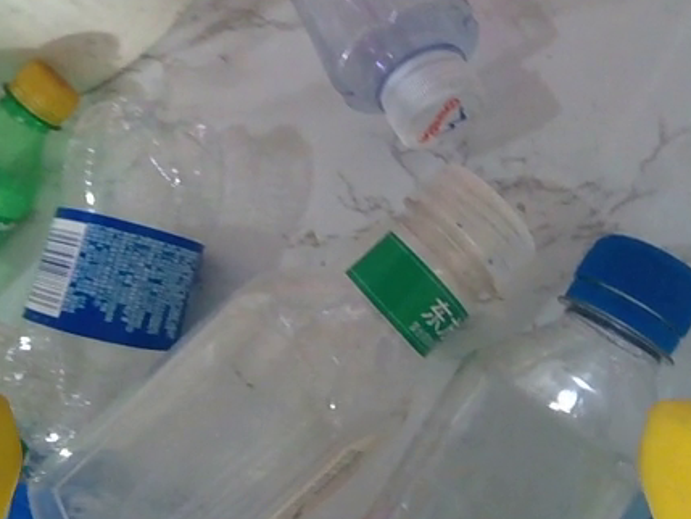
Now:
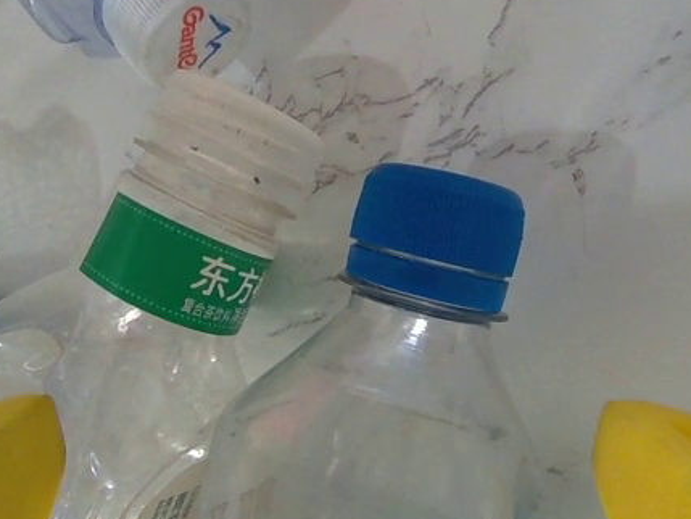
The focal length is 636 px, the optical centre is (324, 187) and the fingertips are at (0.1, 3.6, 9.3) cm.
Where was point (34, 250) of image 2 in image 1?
[244, 223]
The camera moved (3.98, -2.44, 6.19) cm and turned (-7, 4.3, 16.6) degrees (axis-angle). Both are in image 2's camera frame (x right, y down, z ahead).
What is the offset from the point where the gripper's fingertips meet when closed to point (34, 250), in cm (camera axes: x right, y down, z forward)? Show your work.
In image 1: (244, 223)
Lens distortion: small
Corrected for the turn = (244, 223) rotated by (7, -4.3, -16.6) degrees = (198, 175)
Shift in x = 198 - 34 = 164 px
Pixels from centre = 198 - 324 = -126 px
Depth = (focal length × move right - pixels from centre × move ahead) / shift = (636 × 3.98 - (-126) × 6.19) / 164 = (2531.28 - (-779.94)) / 164 = 3311.22 / 164 = 20.2 cm
Right of the camera = (x - centre x) × depth / focal length = (34 - 324) × 20.2 / 636 = -9.2 cm
Down from the camera = (y - centre y) × depth / focal length = (250 - 187) × 20.2 / 636 = 2.0 cm
Offset = (right, down, depth) - fingertips = (-9.2, 2.0, 20.2) - (0.1, 3.6, 9.3) = (-9.3, -1.6, 10.9) cm
Between the fingers? no
